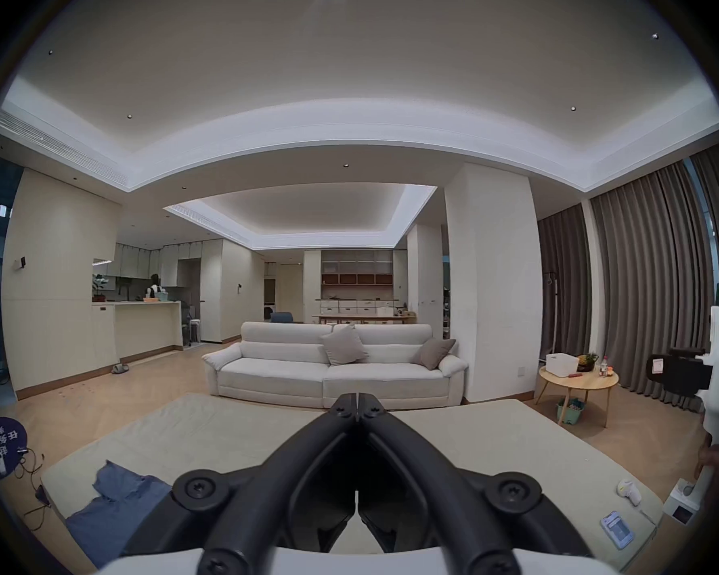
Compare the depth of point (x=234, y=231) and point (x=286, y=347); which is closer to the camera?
point (x=286, y=347)
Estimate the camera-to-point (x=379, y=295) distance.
roughly 18.0 feet
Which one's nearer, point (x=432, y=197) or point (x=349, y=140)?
point (x=349, y=140)
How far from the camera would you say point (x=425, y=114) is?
roughly 5.5 feet
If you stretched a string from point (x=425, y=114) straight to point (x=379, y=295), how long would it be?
roughly 13.9 feet
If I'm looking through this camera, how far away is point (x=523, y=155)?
roughly 5.8 feet
